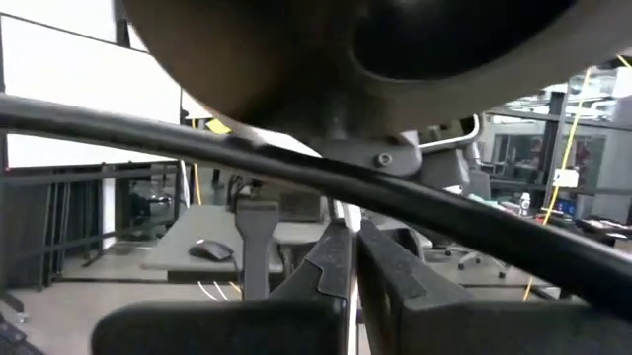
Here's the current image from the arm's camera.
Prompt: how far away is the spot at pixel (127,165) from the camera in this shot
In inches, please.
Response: approximately 105 in

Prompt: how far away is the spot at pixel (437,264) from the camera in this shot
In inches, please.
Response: approximately 134 in

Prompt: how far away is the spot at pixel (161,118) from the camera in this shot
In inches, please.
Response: approximately 112 in

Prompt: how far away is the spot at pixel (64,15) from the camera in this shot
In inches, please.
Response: approximately 96 in

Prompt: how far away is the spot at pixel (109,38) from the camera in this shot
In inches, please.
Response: approximately 109 in

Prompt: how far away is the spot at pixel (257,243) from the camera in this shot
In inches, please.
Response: approximately 20 in

